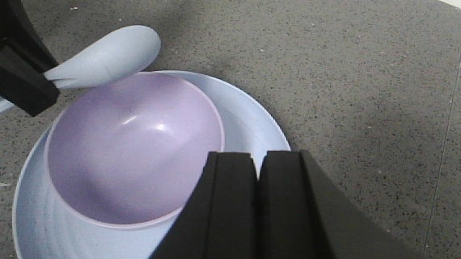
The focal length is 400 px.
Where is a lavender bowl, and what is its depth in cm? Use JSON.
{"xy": [127, 148], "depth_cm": 35.7}
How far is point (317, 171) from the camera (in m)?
0.101
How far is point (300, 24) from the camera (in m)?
0.507
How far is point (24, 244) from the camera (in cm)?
29.2
